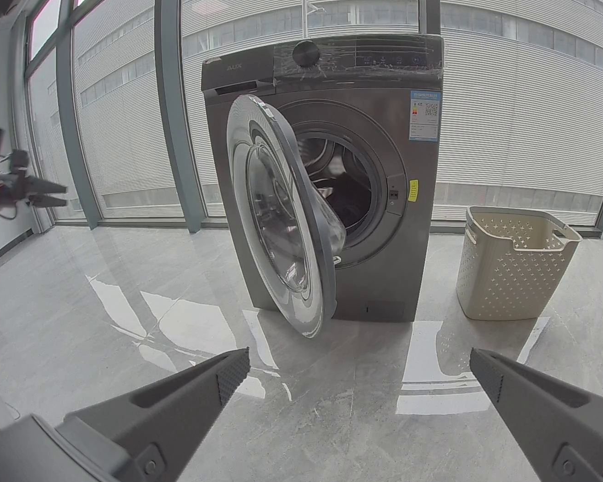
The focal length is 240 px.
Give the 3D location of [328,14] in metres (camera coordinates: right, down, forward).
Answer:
(0.076, -1.150, 0.910)

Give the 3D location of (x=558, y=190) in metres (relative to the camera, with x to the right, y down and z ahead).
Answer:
(1.550, -0.305, 0.900)

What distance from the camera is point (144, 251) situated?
1.495 metres

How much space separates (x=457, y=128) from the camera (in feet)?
3.169

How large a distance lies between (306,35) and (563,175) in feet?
5.604

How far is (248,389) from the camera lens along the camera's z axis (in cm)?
63.0

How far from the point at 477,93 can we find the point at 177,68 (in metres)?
1.724

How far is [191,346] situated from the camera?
0.791 metres

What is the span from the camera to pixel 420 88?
398 mm

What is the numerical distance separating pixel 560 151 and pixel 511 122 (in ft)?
1.320

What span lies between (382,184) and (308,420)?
0.626 meters

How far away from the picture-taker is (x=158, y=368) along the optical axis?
71.4 centimetres

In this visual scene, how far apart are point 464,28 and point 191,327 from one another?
177.7cm

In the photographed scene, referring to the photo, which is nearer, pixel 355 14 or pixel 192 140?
pixel 355 14

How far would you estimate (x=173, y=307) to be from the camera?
0.984 metres

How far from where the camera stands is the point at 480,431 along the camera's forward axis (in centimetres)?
37.8

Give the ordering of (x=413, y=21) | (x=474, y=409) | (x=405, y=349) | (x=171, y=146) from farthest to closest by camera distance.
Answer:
1. (x=171, y=146)
2. (x=413, y=21)
3. (x=405, y=349)
4. (x=474, y=409)

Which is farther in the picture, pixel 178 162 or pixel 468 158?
pixel 178 162

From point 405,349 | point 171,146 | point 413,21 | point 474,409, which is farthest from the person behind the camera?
point 171,146

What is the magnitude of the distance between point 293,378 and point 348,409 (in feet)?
0.593

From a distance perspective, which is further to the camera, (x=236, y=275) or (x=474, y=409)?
(x=236, y=275)

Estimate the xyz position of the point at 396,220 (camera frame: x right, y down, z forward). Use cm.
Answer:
(23.9, -5.3, 56.7)

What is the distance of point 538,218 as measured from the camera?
615 millimetres
